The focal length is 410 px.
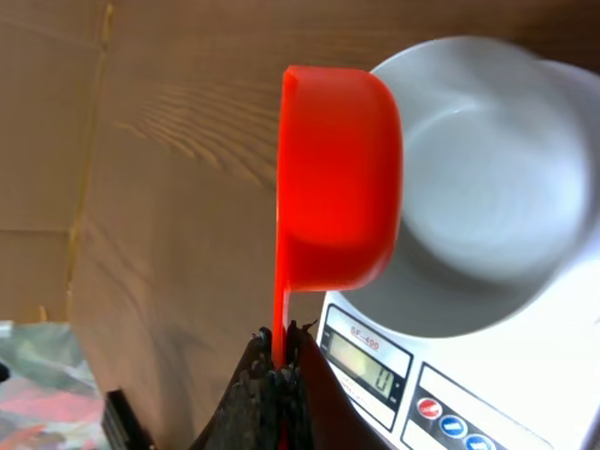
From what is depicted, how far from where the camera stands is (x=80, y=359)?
0.95m

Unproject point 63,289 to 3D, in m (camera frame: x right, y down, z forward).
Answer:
(-0.527, 0.143, 0.862)

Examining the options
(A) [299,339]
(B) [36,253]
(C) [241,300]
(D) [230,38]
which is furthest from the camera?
(B) [36,253]

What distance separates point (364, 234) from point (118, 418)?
0.61 meters

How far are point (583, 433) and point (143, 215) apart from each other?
0.54 meters

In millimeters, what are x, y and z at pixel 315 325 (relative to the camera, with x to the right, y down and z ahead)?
(12, 79, 320)

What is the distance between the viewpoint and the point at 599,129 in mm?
161

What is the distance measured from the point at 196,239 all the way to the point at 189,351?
0.13 metres

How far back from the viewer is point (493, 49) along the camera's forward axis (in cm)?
14.8

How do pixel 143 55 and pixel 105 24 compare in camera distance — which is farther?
pixel 105 24

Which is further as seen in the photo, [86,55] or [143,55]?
[86,55]

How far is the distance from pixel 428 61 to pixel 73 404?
3.794 feet

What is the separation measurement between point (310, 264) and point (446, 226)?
0.434ft

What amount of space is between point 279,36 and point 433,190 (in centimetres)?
24.1

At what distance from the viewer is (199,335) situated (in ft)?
1.47

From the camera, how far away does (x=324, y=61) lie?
0.33m

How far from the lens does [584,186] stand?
0.16m

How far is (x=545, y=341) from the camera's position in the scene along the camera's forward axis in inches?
7.31

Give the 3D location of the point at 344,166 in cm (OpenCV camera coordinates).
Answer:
(1.0, -1.3, 9.0)

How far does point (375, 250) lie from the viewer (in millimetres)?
94

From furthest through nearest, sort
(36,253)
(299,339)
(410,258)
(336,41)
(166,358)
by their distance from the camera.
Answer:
(36,253), (166,358), (336,41), (410,258), (299,339)

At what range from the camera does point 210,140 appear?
1.476 ft

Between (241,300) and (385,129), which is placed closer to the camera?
(385,129)
